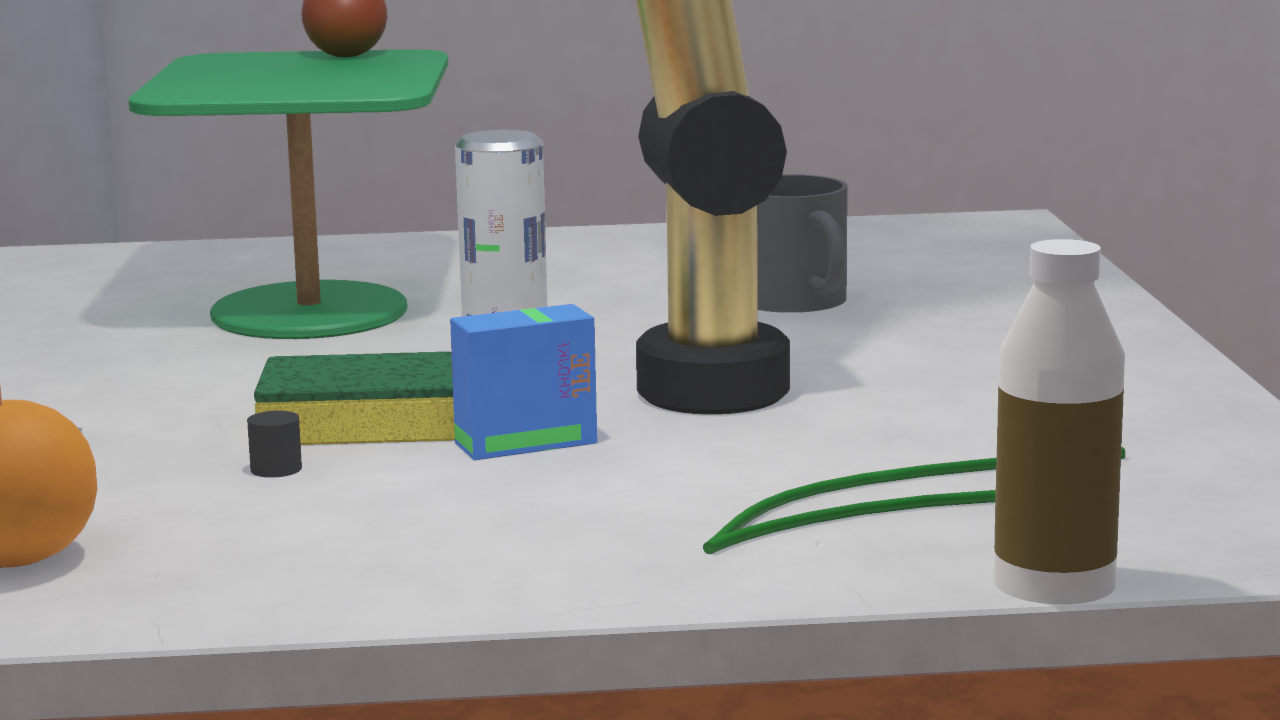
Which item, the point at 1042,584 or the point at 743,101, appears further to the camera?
the point at 743,101

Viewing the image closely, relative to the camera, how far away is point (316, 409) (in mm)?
1279

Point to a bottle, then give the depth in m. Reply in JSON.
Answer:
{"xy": [1059, 435], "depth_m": 1.024}

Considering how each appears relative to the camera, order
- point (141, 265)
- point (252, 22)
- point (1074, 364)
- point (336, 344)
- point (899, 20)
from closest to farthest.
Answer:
point (1074, 364)
point (336, 344)
point (141, 265)
point (899, 20)
point (252, 22)

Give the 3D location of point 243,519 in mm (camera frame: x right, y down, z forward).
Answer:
(-197, 79, 1172)

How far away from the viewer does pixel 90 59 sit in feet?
16.495

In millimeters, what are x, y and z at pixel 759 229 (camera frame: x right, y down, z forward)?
(78, -85, 1533)

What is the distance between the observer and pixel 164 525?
116.5cm

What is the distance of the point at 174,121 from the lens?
498.1 cm

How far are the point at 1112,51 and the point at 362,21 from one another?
7.737 feet

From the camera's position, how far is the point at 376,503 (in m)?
1.191

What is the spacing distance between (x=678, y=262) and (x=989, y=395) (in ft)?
0.642

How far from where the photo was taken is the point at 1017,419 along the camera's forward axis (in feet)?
3.387

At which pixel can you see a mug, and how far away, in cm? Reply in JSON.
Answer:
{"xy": [802, 245], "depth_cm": 152.9}

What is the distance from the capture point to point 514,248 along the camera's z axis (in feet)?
4.666

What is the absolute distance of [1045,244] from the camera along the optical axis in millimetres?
1034

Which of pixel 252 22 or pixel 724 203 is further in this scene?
pixel 252 22

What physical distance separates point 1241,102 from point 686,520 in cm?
264.4

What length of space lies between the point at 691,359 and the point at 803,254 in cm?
23.6
